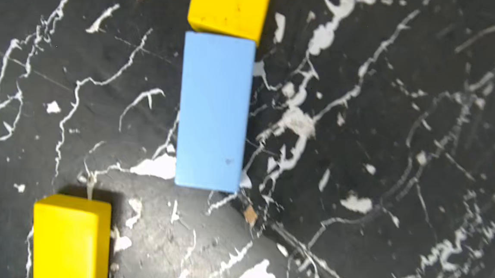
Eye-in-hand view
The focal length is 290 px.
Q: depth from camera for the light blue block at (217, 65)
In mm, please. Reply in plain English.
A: The estimated depth of the light blue block at (217, 65) from the camera is 118 millimetres.
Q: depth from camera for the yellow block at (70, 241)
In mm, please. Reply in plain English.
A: The estimated depth of the yellow block at (70, 241) from the camera is 133 millimetres.
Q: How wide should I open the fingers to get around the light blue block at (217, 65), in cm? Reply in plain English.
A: The real width of the light blue block at (217, 65) is roughly 3 centimetres.
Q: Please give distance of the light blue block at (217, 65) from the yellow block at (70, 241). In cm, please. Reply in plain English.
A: Going straight from the light blue block at (217, 65) to the yellow block at (70, 241) covers 10 centimetres.
